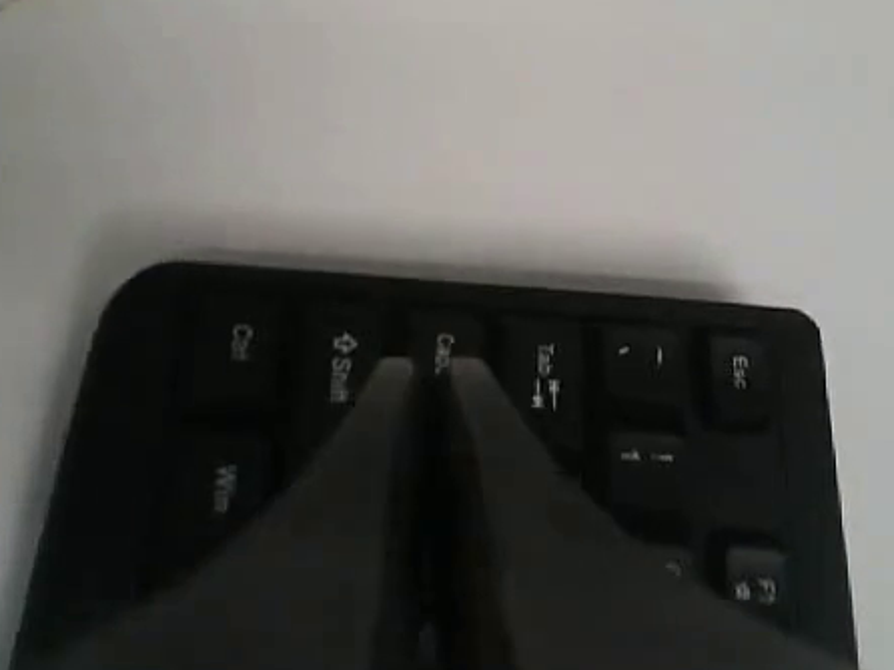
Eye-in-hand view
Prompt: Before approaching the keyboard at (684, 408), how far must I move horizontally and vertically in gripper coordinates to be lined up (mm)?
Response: 49 millimeters to the right and 27 millimeters down

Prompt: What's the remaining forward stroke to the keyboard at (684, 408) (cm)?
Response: 5.9 centimeters

